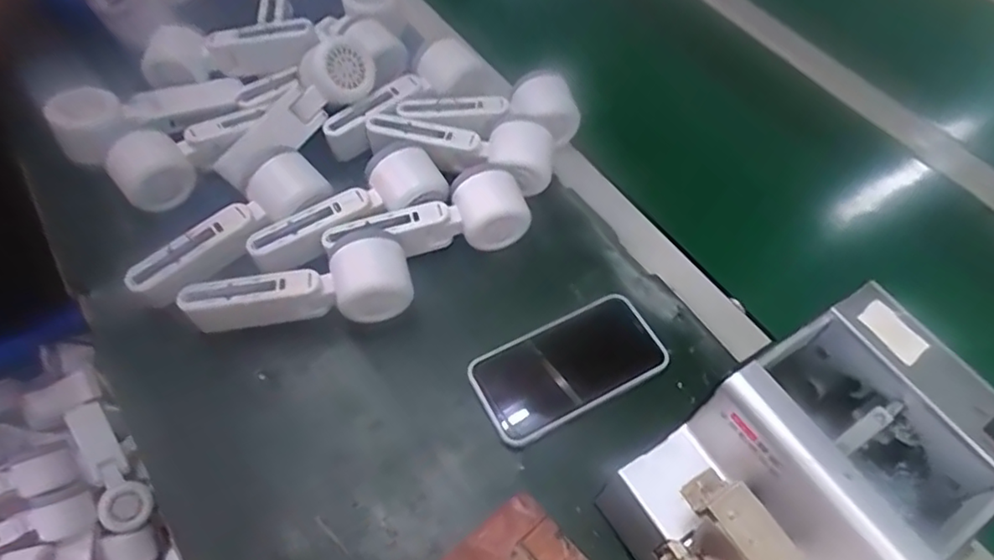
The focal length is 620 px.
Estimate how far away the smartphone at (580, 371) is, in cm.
47.8
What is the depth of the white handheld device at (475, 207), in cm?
51.7
